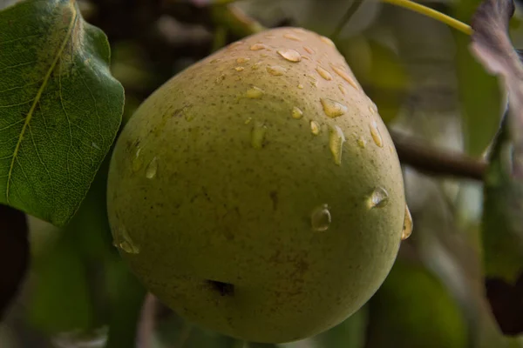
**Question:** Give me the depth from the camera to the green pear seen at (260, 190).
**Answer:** 19.5 cm.

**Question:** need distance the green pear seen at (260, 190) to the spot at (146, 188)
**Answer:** 2.8 cm.

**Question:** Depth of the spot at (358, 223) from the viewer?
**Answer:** 19.9 cm.

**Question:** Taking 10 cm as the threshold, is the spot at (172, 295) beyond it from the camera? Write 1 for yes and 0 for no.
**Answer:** 1

